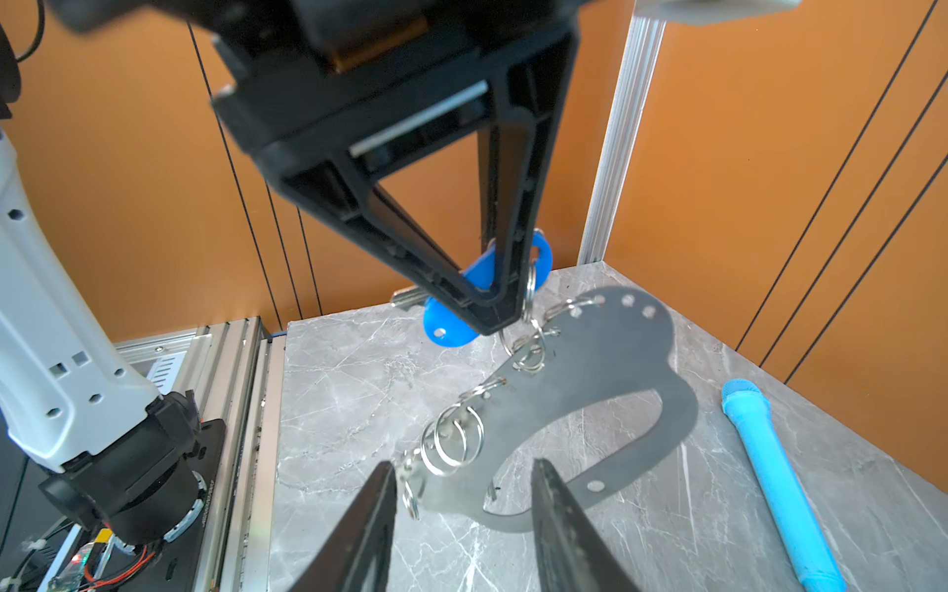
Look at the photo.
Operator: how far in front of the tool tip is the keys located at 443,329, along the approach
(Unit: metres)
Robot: That'd be 0.032 metres.
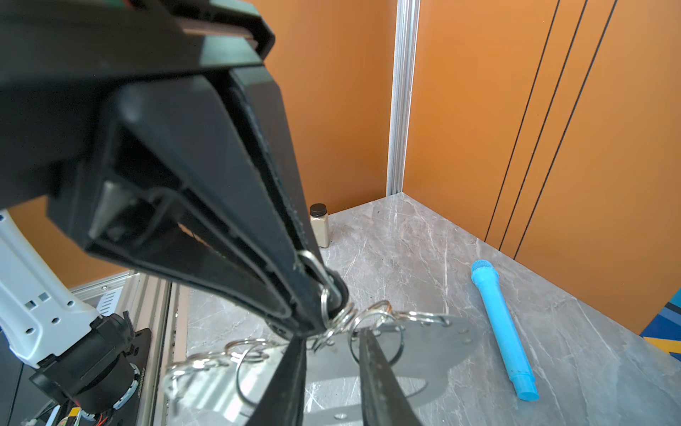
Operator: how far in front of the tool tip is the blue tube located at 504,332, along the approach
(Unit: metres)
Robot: That'd be 0.196 metres.
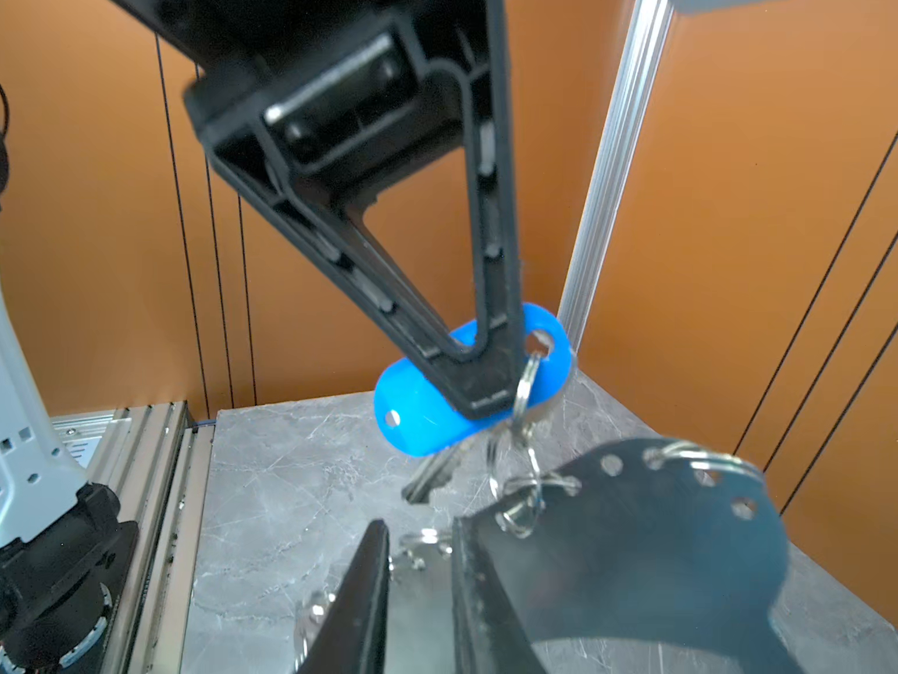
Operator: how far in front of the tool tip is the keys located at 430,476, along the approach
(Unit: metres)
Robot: That'd be 0.009 metres.
